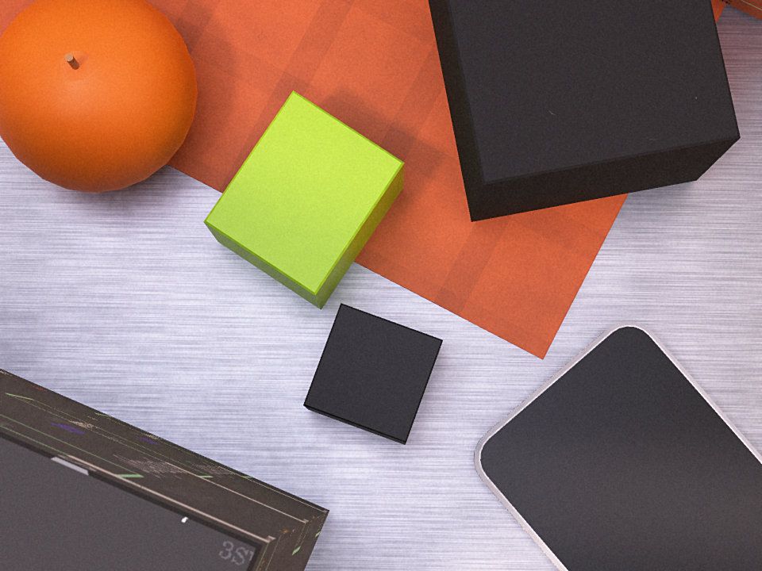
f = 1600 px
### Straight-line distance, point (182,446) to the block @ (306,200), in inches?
It's about 4.0 inches.

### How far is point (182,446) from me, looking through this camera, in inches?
That's 21.7 inches.

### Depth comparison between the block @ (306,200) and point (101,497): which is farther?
Farther: the block @ (306,200)

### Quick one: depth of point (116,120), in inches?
It's about 19.8 inches away.

